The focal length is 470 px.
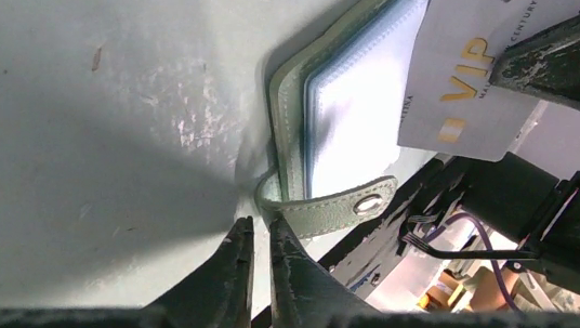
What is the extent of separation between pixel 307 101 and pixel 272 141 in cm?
1.7

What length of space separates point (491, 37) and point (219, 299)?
5.25 inches

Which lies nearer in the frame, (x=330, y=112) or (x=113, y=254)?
(x=113, y=254)

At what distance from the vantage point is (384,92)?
167 mm

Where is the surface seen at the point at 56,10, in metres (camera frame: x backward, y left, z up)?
(-0.068, 0.035, 0.023)

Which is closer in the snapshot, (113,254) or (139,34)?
(139,34)

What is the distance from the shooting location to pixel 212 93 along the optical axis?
0.105 m

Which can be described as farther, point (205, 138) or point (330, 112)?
point (330, 112)

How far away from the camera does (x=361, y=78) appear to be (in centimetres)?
14.6

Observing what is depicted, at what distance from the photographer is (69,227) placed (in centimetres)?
9.3

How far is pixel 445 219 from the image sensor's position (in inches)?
15.28

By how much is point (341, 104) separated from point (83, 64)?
86 millimetres

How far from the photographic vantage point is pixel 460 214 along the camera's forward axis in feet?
1.322

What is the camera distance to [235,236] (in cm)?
12.5

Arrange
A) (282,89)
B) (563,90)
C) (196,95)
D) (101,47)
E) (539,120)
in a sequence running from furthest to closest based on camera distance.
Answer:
1. (539,120)
2. (563,90)
3. (282,89)
4. (196,95)
5. (101,47)

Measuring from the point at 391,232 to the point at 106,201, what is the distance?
0.866ft

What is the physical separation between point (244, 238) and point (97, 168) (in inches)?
1.83

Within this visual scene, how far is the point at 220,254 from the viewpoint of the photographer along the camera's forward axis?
4.35 inches

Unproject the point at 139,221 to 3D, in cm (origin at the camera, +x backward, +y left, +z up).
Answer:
(-11.0, 3.6, -1.4)

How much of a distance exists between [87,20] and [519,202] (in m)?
0.364

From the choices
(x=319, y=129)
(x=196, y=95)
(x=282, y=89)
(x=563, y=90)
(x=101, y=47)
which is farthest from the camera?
(x=563, y=90)

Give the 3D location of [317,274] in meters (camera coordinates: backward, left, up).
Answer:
(-0.098, -0.006, -0.023)

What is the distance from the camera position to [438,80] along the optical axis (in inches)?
6.88
